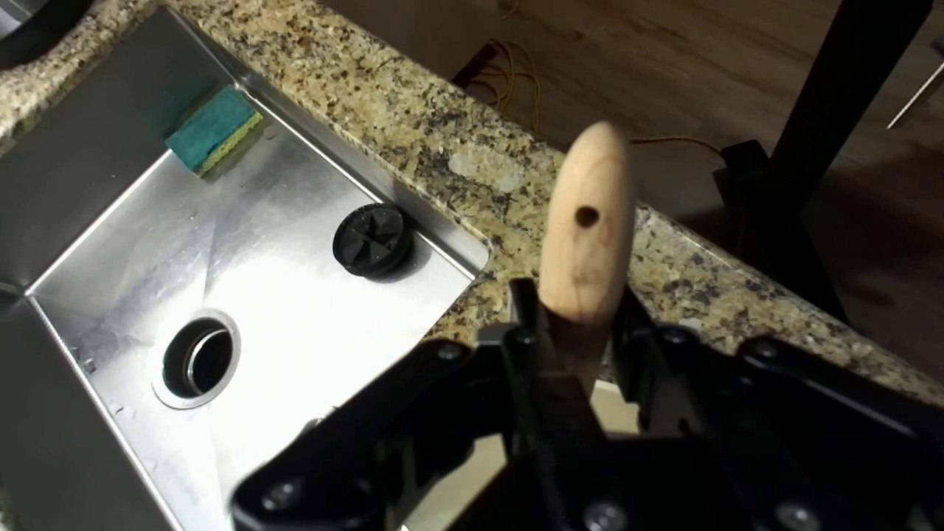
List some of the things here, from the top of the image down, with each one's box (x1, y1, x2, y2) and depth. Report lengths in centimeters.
- black metal stand: [715, 0, 932, 321]; 64.6 cm
- stainless steel sink: [0, 9, 487, 531]; 62.5 cm
- green yellow sponge: [165, 86, 263, 176]; 68.5 cm
- black rubber sink stopper: [333, 204, 412, 278]; 56.8 cm

